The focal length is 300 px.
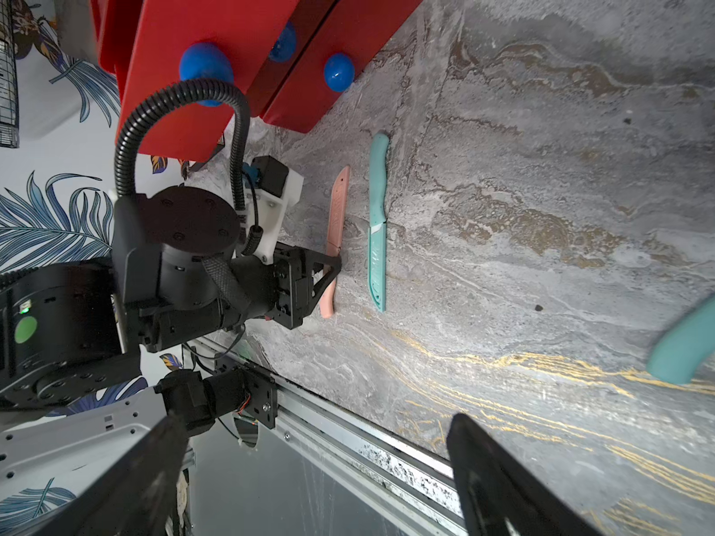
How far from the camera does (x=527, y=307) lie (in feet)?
0.81

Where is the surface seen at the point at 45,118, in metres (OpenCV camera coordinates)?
(-0.602, -0.271, 0.497)

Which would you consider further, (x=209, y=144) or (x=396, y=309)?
(x=396, y=309)

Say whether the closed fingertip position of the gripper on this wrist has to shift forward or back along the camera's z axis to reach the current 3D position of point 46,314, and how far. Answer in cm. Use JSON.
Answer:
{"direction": "forward", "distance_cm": 7.3}

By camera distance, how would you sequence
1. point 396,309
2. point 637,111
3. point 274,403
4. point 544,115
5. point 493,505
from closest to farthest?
point 493,505 → point 637,111 → point 544,115 → point 396,309 → point 274,403

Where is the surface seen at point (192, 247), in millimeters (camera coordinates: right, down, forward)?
(-105, -12, 177)

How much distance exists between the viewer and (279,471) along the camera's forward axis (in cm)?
45.7

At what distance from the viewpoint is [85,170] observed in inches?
21.53

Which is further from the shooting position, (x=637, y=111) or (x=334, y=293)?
(x=334, y=293)

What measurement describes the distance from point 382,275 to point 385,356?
8.1cm

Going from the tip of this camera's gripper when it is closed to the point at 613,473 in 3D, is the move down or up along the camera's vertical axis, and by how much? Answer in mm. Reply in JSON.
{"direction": "down", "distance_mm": 76}

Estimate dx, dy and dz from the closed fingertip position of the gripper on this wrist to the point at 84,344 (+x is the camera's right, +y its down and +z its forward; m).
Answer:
(-0.166, -0.002, 0.079)

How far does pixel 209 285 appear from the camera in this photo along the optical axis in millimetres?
203

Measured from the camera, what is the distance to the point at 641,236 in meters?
0.21

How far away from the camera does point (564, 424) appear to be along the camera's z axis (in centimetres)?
23.7

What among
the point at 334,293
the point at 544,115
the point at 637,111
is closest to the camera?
the point at 637,111

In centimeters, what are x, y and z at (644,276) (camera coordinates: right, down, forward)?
(17.2, 0.5, 20.8)

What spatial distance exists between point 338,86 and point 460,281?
0.687 feet

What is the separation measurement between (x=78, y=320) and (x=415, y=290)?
27.1 cm

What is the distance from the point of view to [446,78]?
273 mm

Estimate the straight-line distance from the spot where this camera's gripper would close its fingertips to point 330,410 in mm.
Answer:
313

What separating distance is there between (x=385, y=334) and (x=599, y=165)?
0.693 feet

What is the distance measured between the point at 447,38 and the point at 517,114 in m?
0.09

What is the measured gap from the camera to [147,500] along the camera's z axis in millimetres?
68

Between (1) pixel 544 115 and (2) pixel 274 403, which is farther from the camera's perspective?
(2) pixel 274 403

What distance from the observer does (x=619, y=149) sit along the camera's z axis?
0.21m

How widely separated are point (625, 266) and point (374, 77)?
0.857ft
